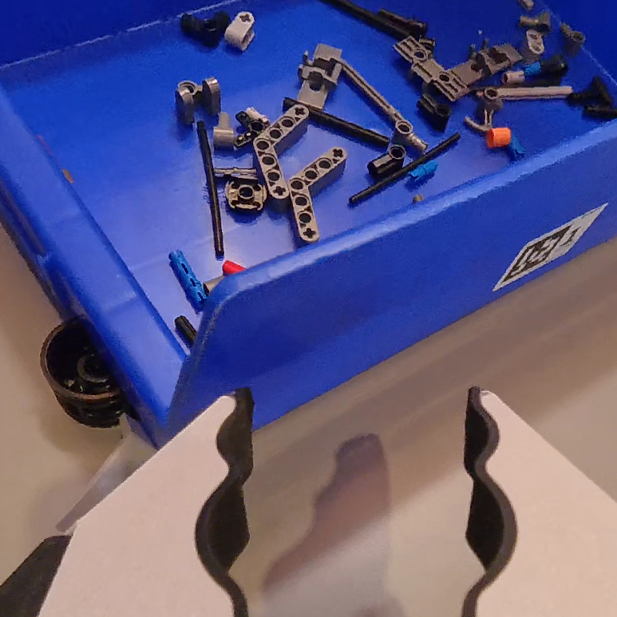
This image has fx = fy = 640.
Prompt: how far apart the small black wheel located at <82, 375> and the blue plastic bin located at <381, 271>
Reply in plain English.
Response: Estimated: 10.6 cm.

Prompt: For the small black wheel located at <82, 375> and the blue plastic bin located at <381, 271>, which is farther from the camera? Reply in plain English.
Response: the small black wheel

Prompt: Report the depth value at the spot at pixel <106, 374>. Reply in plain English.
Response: Roughly 21.3 cm.

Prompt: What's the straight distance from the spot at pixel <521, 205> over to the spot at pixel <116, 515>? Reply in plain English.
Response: roughly 13.1 cm

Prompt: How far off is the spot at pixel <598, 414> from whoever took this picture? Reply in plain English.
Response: About 23.3 cm.

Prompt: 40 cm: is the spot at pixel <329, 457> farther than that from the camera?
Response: No.

